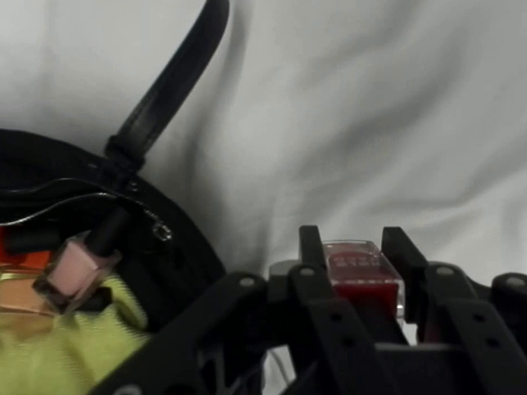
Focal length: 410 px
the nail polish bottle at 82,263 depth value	9.5 inches.
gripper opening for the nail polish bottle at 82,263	1.2 inches.
